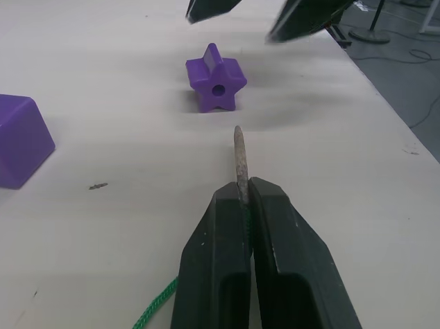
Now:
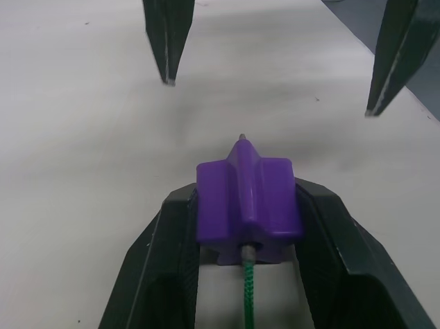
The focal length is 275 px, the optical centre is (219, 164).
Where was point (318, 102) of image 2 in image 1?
[304, 75]
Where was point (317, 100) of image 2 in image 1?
[304, 74]
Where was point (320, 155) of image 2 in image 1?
[297, 99]
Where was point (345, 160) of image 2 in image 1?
[313, 103]
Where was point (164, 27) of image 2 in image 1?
out of view
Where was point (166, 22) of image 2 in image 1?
out of view
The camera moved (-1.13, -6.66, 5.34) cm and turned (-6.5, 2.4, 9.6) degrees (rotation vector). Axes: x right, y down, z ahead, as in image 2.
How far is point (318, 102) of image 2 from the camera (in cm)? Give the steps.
Same point in image 1: (304, 75)
Lens distortion: small
Without the rotation = (304, 75) rotated by (6.5, -2.4, -9.6) degrees = (276, 28)
Parallax in y = 28 − 102 = -74 px
Pixels from centre = 28 − 164 = -136 px
Depth = (focal length × move down − pixels from centre × move ahead) ÷ parallax = (275 × (-6.66) − (-136) × 5.34) ÷ (-74) = (-1831.5 − (-726.24)) ÷ (-74) = -1105.26 ÷ (-74) = 14.9 cm
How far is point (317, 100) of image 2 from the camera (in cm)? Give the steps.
Same point in image 1: (304, 74)
Lens distortion: small
Without the rotation = (304, 74) rotated by (6.5, -2.4, -9.6) degrees = (276, 27)
Parallax in y = 27 − 100 = -73 px
Pixels from centre = 27 − 164 = -137 px
Depth = (focal length × move down − pixels from centre × move ahead) ÷ parallax = (275 × (-6.66) − (-137) × 5.34) ÷ (-73) = (-1831.5 − (-731.58)) ÷ (-73) = -1099.92 ÷ (-73) = 15.1 cm
